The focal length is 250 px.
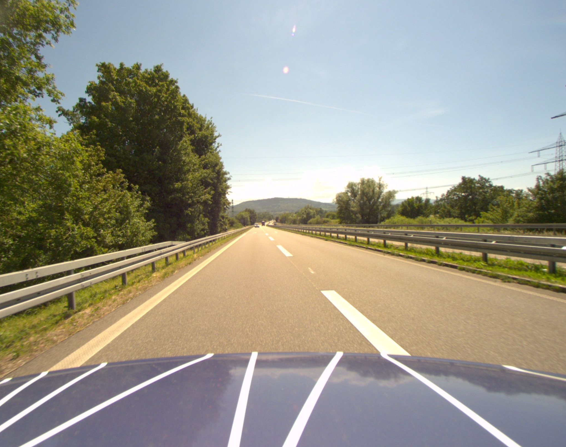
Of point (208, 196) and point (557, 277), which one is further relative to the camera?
point (208, 196)

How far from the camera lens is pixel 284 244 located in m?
19.6

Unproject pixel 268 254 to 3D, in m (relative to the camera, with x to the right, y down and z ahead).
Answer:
(-0.89, 1.68, 13.64)

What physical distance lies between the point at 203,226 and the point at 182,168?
19.9 ft

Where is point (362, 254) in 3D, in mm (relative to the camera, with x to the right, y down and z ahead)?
(3778, 1541, 12854)

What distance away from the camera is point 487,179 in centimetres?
5927

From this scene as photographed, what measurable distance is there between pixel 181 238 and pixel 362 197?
6385cm

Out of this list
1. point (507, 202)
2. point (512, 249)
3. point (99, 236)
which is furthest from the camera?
point (507, 202)

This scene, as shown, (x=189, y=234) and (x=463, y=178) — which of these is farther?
(x=463, y=178)

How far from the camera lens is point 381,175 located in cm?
7601

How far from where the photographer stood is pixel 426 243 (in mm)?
10396

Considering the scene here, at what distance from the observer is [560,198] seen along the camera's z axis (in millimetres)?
30358

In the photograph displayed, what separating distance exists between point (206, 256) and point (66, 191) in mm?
7377

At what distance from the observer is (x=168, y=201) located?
16633 millimetres

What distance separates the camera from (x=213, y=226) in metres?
26.7

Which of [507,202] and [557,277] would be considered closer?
[557,277]

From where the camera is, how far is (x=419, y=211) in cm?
7823

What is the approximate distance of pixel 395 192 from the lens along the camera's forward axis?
74036mm

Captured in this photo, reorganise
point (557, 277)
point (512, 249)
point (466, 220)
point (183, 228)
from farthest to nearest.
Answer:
point (466, 220) → point (183, 228) → point (512, 249) → point (557, 277)

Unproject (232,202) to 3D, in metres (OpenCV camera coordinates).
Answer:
(-7.69, -3.10, 36.34)

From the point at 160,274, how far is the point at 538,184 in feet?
129

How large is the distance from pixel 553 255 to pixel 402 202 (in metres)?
80.1

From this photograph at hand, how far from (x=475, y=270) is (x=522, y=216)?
108ft
